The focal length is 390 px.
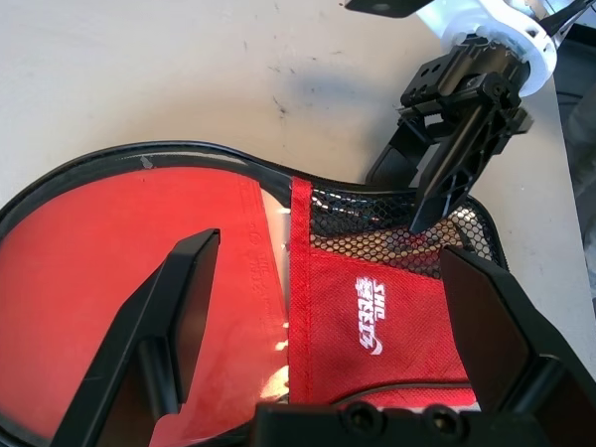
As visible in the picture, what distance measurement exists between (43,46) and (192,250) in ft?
1.016

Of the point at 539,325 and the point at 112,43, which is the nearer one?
the point at 539,325

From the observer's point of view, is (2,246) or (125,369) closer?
(125,369)

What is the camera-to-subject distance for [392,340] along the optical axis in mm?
194

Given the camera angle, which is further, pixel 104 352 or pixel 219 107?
pixel 219 107

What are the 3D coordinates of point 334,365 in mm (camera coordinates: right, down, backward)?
(17, 68, -186)

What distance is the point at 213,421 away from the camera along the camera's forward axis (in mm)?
171

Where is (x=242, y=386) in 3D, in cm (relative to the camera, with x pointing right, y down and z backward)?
(-2.6, 7.6, -18.1)

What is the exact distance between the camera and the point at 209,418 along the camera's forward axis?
0.171 metres

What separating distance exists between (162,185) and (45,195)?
6.4cm

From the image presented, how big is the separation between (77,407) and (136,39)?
1.125ft

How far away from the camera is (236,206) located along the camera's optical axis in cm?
23.1

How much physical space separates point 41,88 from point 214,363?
242mm

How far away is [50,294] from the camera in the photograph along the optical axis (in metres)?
0.191

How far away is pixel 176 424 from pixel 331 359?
0.246 feet

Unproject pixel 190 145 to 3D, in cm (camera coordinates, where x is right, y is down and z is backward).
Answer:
(-6.5, -4.7, -23.9)

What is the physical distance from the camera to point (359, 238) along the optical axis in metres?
0.223

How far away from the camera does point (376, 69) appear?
0.347 metres

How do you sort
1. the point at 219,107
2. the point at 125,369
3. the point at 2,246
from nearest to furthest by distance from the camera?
the point at 125,369 < the point at 2,246 < the point at 219,107

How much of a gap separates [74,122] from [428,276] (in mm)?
253

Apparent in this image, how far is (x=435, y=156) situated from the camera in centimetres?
21.9

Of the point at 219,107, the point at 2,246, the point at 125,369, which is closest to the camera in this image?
the point at 125,369

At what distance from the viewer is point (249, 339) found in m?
0.192
